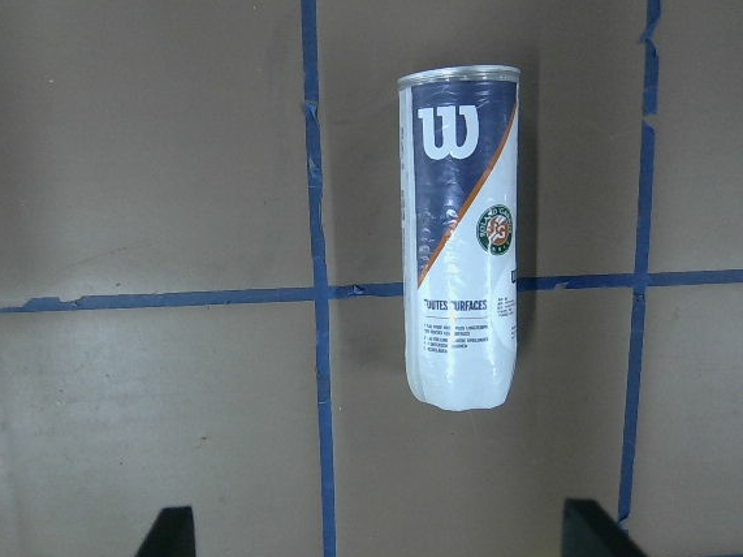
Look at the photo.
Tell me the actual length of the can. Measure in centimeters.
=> ~20.9 centimeters
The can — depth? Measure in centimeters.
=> ~35.2 centimeters
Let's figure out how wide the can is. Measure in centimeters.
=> ~6.9 centimeters
